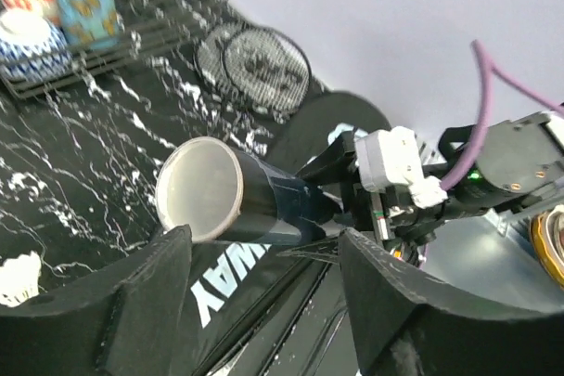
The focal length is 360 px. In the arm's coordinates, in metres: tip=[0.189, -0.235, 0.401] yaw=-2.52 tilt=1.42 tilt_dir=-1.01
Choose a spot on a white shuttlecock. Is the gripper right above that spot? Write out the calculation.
White shuttlecock: pixel (10, 284)
Where the gripper would land: (154, 346)
Offset right in the picture ≈ -0.179 m
Offset up in the picture ≈ 0.058 m
Picture right, in the arm's axes = (cos(yaw), sin(yaw)) = (cos(-2.52), sin(-2.52)) = (-0.813, -0.582)
Picture up, in the arm's axes = (-sin(yaw), cos(yaw)) = (0.582, -0.813)
Move = offset right × picture right + offset up × picture up = -0.179 × (-0.813, -0.582) + 0.058 × (0.582, -0.813) = (0.179, 0.057) m
Target = tip + move = (0.189, -0.235) + (0.179, 0.057) = (0.368, -0.178) m
Length of the move = √(0.179² + 0.057²) = 0.188 m
Lined up (within 0.02 m)? 0.188 ≥ 0.02, so no
